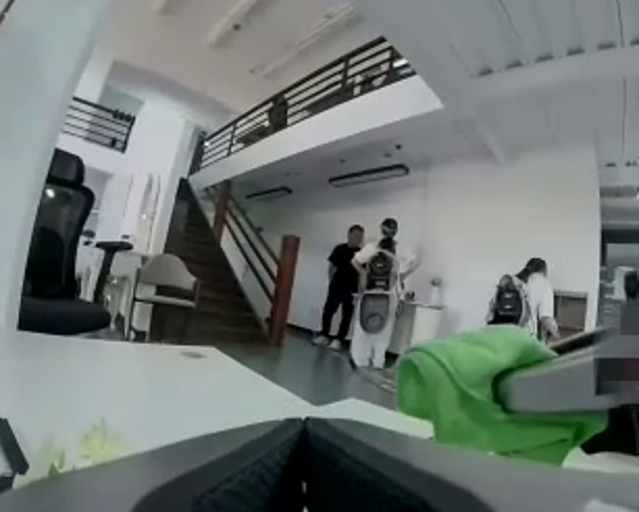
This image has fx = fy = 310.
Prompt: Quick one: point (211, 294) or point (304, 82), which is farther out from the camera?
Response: point (304, 82)

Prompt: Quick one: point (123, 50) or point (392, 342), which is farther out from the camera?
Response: point (123, 50)

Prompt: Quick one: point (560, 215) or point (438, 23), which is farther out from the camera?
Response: point (560, 215)

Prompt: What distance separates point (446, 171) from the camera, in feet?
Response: 12.0

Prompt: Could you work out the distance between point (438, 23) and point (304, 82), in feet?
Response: 9.1

